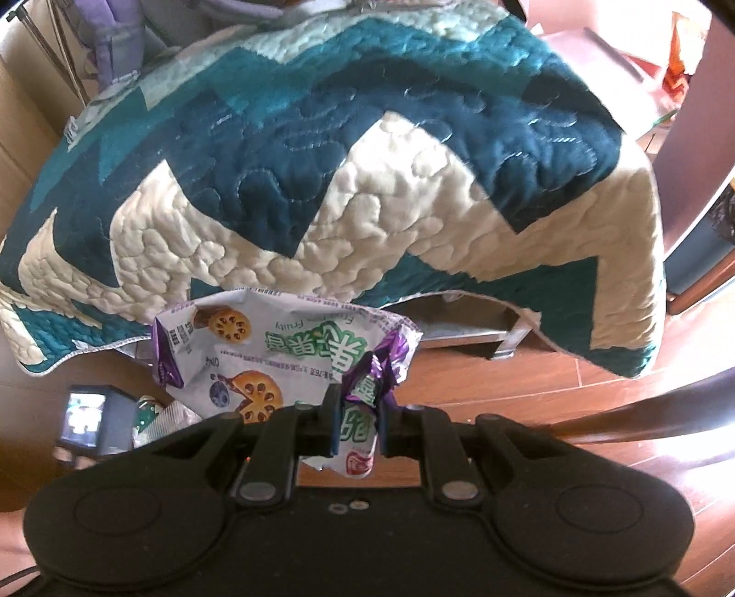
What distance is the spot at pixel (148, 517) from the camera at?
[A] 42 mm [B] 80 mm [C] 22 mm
A
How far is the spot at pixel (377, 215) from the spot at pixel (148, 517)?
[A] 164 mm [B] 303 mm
A
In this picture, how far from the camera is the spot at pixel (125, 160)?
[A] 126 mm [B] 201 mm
B
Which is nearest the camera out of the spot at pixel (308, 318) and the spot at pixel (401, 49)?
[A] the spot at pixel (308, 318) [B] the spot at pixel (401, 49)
A
